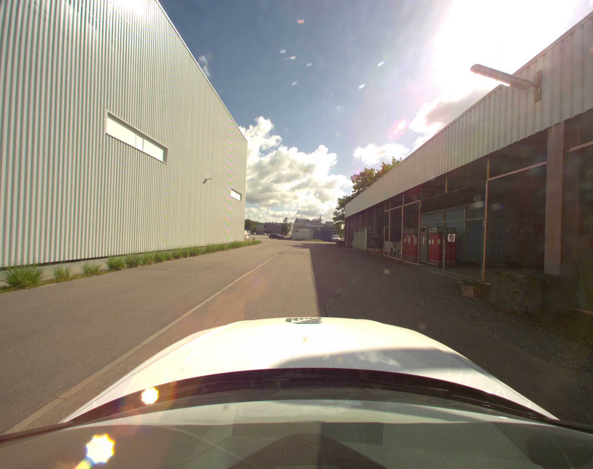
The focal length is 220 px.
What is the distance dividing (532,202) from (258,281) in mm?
23486

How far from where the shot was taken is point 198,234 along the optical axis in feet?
60.3

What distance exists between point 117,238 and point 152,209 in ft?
9.17

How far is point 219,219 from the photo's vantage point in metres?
22.8

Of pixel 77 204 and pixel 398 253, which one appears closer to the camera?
pixel 77 204

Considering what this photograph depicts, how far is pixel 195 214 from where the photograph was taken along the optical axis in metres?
17.9

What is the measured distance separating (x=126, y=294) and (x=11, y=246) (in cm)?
510

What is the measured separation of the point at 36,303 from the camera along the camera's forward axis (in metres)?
4.41

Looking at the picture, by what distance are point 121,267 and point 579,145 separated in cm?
1263

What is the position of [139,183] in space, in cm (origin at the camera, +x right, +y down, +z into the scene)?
(-864, -265, 1193)

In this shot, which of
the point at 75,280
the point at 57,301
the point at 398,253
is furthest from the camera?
the point at 398,253

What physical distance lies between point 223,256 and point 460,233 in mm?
13354

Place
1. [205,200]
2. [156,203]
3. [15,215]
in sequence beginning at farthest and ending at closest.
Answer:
[205,200] → [156,203] → [15,215]

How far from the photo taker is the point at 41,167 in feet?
24.7

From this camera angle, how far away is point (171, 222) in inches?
584

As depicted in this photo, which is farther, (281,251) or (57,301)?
(281,251)

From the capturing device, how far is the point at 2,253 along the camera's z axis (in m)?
6.61

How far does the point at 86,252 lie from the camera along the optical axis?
30.0ft

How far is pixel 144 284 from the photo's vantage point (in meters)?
6.31

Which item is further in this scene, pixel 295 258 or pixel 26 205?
pixel 295 258

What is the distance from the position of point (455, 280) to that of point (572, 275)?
2876mm

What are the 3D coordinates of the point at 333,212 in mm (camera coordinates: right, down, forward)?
(6147, -3799, 41939)

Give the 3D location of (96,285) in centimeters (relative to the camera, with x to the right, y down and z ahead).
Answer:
(-549, 139, 597)
